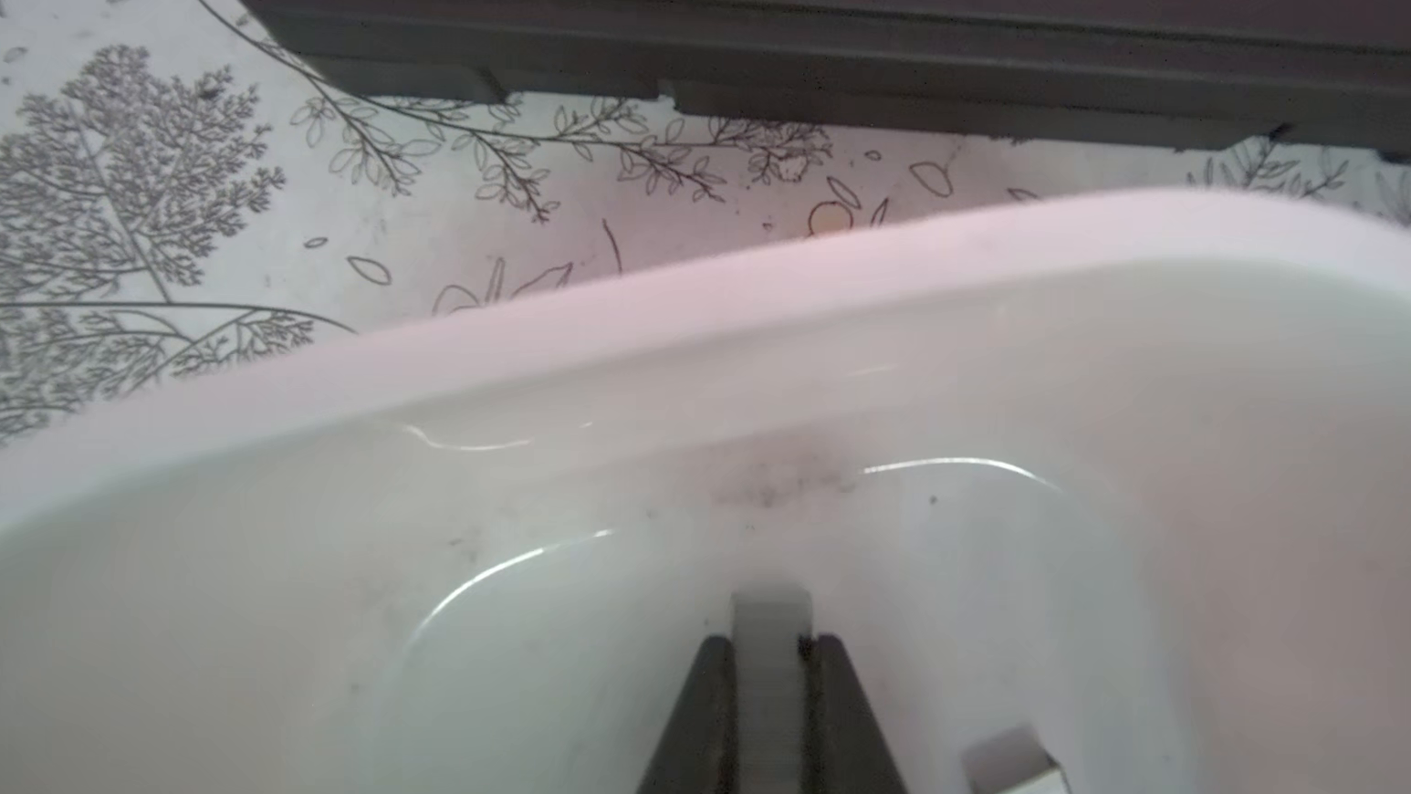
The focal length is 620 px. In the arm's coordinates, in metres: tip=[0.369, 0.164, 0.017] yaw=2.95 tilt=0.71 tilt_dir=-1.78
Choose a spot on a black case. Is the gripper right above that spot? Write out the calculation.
Black case: pixel (1044, 30)
Spot straight below the gripper: (764, 669)
Offset right in the image ≈ 0.045 m
Offset up in the image ≈ 0.092 m
Image right, in the arm's axes = (cos(yaw), sin(yaw)) = (cos(2.95), sin(2.95)) = (-0.982, 0.190)
Image up, in the arm's axes = (-sin(yaw), cos(yaw)) = (-0.190, -0.982)
Move = offset right × image right + offset up × image up = 0.045 × (-0.982, 0.190) + 0.092 × (-0.190, -0.982) = (-0.062, -0.082) m
New position = tip + move = (0.369, 0.164) + (-0.062, -0.082) = (0.307, 0.082) m
Distance to move = √((-0.062)² + (-0.082)²) = 0.103 m
Lined up (within 0.02 m)? 0.103 ≥ 0.02, so no
